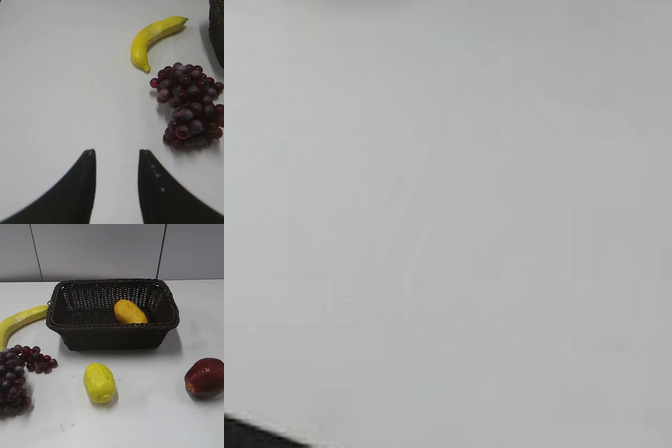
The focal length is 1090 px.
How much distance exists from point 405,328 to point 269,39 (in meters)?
0.090

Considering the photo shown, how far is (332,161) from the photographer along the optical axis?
0.990ft

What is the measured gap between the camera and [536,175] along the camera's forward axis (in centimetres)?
30.9

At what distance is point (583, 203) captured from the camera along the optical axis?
0.308m

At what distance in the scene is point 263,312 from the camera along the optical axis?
0.951 feet

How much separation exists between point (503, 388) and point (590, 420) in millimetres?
24

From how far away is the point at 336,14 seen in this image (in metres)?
0.313

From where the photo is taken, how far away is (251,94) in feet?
0.997

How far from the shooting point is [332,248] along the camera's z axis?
29.6 centimetres

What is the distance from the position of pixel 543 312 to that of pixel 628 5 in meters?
0.097

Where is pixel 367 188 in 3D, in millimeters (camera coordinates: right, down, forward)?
(-22, -10, 301)

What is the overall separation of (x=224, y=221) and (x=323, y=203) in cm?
2.6

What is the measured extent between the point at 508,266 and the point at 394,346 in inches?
1.47

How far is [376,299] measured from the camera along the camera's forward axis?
0.295 meters

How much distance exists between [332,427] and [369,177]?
66mm

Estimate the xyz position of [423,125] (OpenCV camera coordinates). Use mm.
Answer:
(-7, -27, 308)

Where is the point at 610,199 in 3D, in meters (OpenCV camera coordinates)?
(0.046, -0.007, 0.310)

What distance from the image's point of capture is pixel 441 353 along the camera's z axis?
0.294 m
